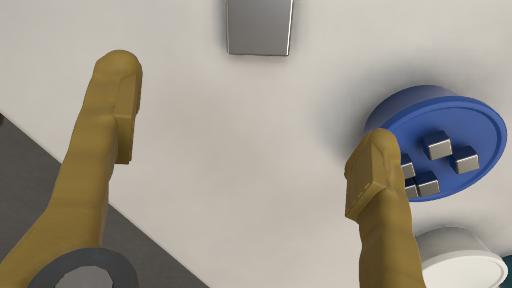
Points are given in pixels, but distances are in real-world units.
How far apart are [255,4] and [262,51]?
1.39 inches

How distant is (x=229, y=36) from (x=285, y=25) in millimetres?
45

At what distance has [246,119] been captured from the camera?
29.6 cm

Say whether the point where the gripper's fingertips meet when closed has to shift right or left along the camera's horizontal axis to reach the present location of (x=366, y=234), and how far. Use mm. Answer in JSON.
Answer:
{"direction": "right", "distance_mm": 40}

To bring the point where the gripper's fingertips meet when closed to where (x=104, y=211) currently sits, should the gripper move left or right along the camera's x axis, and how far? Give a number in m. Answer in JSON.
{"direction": "left", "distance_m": 0.038}

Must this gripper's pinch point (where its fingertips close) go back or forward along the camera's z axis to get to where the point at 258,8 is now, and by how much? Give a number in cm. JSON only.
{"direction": "forward", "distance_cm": 8.5}

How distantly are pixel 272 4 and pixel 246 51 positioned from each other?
0.132 ft

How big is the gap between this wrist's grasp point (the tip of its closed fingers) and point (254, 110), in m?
0.155

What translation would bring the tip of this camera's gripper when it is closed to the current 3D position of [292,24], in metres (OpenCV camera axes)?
(0.030, -0.085, 0.103)

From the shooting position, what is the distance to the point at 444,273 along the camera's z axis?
0.371 m

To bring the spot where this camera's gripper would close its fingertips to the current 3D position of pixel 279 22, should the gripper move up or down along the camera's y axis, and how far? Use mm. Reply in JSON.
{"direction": "up", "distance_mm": 81}

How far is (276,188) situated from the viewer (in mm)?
355

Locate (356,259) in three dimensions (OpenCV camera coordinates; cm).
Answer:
(15.2, 17.5, 44.2)

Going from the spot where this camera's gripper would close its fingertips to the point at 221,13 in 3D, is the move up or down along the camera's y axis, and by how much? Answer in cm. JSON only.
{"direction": "up", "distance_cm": 9.3}

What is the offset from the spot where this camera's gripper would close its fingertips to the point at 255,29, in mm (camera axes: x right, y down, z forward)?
(0, -77, 93)

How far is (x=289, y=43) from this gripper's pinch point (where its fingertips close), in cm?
12.4

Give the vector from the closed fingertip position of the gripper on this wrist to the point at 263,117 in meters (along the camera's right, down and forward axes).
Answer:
(0.008, -0.014, 0.158)

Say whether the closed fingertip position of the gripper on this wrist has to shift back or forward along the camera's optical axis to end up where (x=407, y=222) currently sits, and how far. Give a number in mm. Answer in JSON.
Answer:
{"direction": "back", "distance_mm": 38}

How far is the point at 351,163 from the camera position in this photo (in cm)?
13.9

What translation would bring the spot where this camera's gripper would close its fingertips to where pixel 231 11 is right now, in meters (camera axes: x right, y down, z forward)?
(-0.018, -0.088, 0.086)
